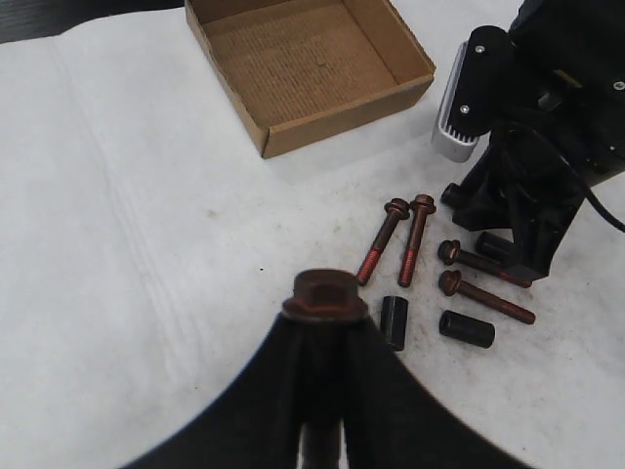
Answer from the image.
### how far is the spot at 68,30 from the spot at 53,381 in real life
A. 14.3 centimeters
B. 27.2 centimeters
B. 27.2 centimeters

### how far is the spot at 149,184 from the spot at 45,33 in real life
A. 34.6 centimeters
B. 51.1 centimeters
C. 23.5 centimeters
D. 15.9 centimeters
D. 15.9 centimeters

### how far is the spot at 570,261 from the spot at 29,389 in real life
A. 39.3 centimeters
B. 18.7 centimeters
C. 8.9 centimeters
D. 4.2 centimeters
A. 39.3 centimeters

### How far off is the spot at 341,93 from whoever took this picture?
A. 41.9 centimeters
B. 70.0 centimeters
A. 41.9 centimeters

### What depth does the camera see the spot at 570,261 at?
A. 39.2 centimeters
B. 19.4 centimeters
A. 39.2 centimeters

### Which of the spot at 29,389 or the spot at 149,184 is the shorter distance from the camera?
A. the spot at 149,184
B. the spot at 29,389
B. the spot at 29,389

